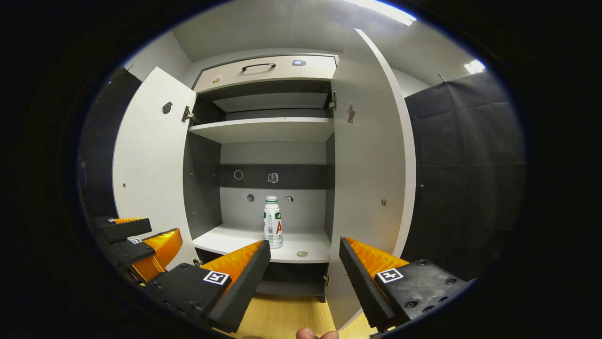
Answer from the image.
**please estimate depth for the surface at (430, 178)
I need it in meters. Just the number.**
0.703

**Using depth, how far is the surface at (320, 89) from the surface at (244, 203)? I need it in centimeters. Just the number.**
63.4

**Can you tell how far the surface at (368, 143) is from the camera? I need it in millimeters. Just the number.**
195

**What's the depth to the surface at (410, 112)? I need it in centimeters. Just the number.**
84.4

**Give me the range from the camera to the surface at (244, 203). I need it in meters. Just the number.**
0.666

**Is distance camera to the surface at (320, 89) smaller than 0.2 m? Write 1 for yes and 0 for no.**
0

